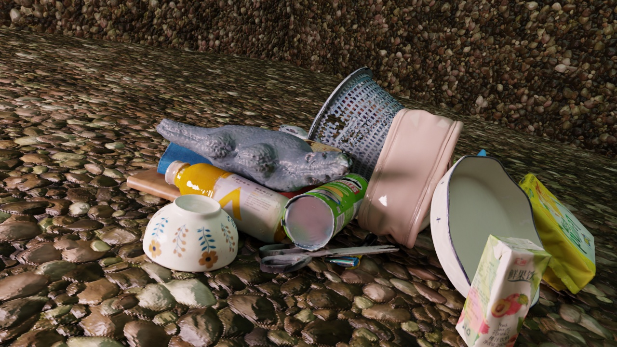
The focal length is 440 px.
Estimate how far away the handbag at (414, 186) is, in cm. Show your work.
Opposite edges: (426, 111), (379, 235)
Physical size ≈ 20.9 cm
Apparent size = √((426 − 379)² + (235 − 111)²) = 133 px
Depth = focal length × physical size / apparent size = 440 × 20.9 / 133 = 69.1 cm
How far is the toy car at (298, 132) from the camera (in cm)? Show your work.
Opposite edges: (279, 127), (314, 141)
Physical size ≈ 9.9 cm
Apparent size = √((314 − 279)² + (141 − 127)²) = 38 px
Depth = focal length × physical size / apparent size = 440 × 9.9 / 38 = 114.6 cm
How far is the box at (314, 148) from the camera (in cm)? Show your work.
Opposite edges: (314, 141), (288, 198)
Physical size ≈ 11.4 cm
Apparent size = √((314 − 288)² + (198 − 141)²) = 63 px
Depth = focal length × physical size / apparent size = 440 × 11.4 / 63 = 79.6 cm
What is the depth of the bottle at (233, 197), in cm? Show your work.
Opposite edges: (164, 176), (285, 232)
Physical size ≈ 18.4 cm
Apparent size = √((285 − 164)² + (232 − 176)²) = 133 px
Depth = focal length × physical size / apparent size = 440 × 18.4 / 133 = 60.9 cm
